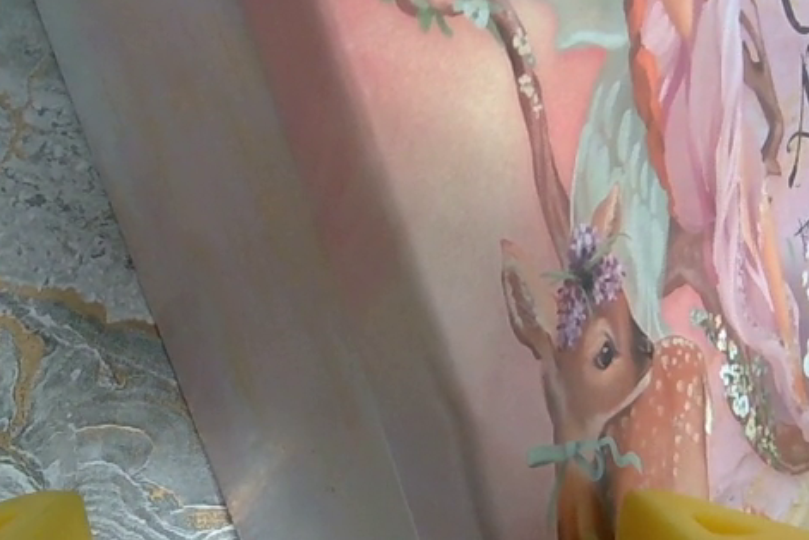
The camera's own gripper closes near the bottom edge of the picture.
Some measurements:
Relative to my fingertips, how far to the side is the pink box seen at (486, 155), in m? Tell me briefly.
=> From here, 0.016 metres right.
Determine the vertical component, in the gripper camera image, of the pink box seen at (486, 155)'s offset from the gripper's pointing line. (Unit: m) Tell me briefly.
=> Just 0.050 metres up.
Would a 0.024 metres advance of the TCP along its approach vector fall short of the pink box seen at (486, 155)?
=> no
